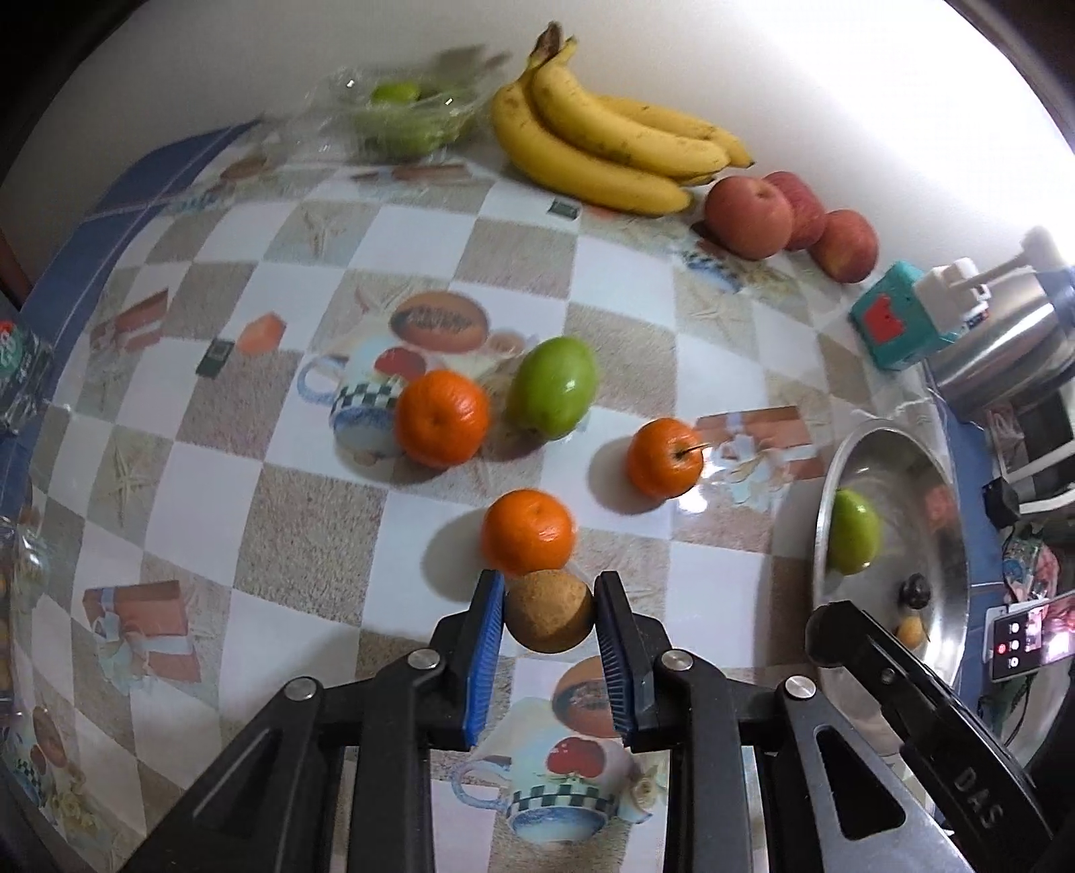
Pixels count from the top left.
Question: the green fruit at pixel (554, 386) how wide
(Unit: millimetres)
Answer: 33

Question: I need to know which is nearer the camera, the steel bowl or the green fruit at pixel (554, 386).
Answer: green fruit

